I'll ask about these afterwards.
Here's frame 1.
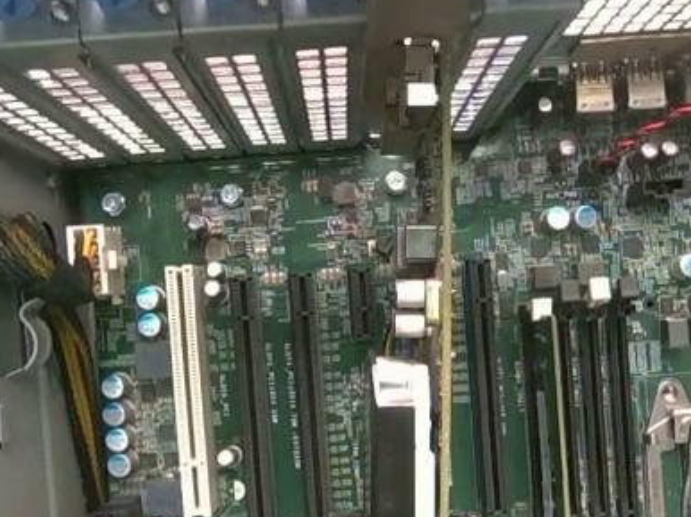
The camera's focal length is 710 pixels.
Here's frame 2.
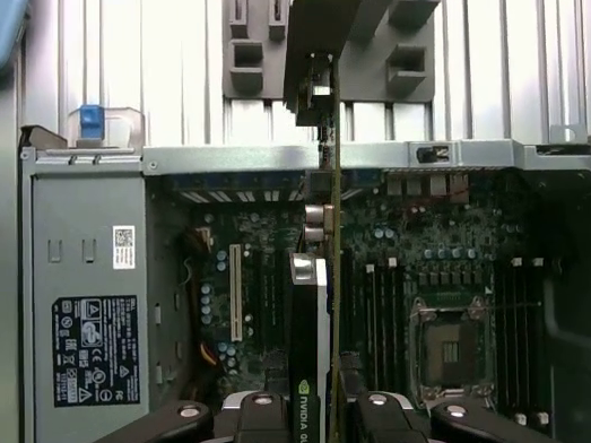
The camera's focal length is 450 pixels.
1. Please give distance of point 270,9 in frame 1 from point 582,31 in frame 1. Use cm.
11.3cm
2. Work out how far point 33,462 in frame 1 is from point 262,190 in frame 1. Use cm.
11.6cm
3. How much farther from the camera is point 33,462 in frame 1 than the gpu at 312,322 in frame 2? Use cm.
7.7cm
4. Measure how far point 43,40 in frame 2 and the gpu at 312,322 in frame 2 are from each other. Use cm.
44.3cm
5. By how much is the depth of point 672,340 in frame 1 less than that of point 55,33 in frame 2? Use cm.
18.8cm
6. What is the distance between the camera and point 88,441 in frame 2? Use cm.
25.4cm
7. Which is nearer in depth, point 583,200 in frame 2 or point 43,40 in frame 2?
Point 583,200 in frame 2
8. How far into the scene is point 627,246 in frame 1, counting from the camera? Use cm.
25.1cm
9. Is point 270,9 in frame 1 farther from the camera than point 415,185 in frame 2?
No
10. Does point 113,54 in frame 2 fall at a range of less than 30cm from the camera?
No
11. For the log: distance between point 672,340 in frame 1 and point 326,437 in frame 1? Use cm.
12.7cm
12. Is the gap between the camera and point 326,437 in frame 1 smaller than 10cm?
No
